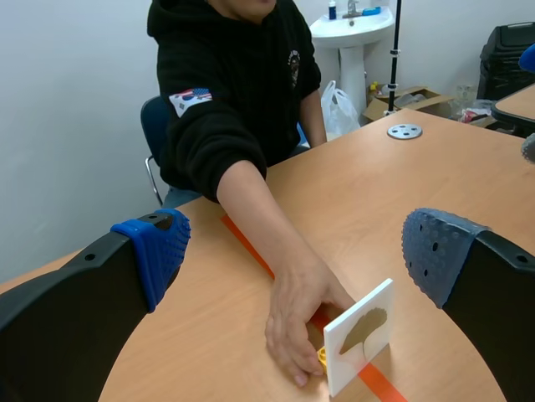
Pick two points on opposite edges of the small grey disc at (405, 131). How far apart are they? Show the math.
Actual size ≈ 7.7 cm
Edge pixels: (387, 131), (422, 131)
Apparent size = 422 − 387 = 35 px
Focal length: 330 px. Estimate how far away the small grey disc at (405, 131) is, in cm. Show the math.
Depth = focal length × actual size ÷ apparent size = 330 × 7.7 ÷ 35 = 72.6 cm
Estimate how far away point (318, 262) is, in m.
0.397
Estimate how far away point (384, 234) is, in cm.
50.0
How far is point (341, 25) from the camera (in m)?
2.164
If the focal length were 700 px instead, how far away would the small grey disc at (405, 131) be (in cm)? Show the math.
Depth = focal length × actual size ÷ apparent size = 700 × 7.7 ÷ 35 = 154.0 cm
